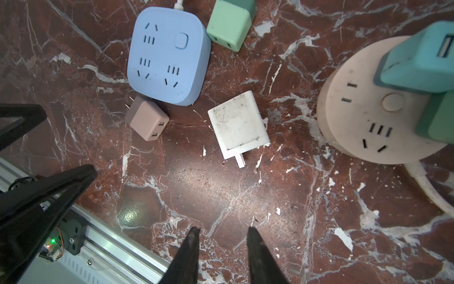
Prompt: Quick one: the round beige socket relative to the gripper fingertips, in mm, axes x right, y down, z forward?
Response: 132, -73, 48

